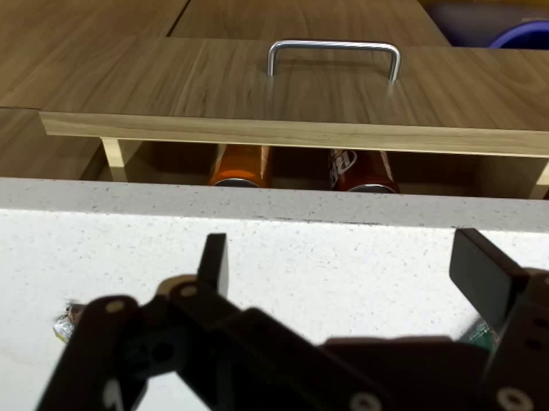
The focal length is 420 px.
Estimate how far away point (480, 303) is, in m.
0.141
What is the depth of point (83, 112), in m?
0.303
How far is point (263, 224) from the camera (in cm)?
30.0
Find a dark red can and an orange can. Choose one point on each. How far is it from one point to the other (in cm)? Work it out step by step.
Dark red can: at (360, 172), depth ≈ 34.5 cm
Orange can: at (246, 173), depth ≈ 35.1 cm
Difference in the image plane ≈ 9.4 cm
Depth difference = 35.1 − 34.5 = 0.6 cm
Straight-line distance = √(difference in the image plane² + depth difference²) = √(9.4² + 0.6²) = 9.4 cm
